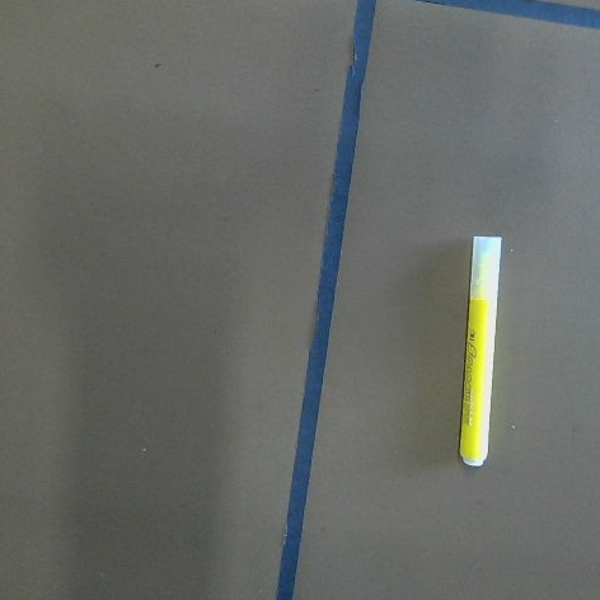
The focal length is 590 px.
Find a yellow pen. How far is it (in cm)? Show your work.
Position in the image: (481, 336)
Edge pixels: (472, 465), (487, 237)
Apparent size = √((487 − 472)² + (465 − 237)²) = 228 px
Physical size ≈ 13.3 cm
Distance from the camera = focal length × physical size / apparent size = 590 × 13.3 / 228 = 34.4 cm
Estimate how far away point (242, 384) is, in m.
0.342
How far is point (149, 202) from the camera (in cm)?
33.0
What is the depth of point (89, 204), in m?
0.329
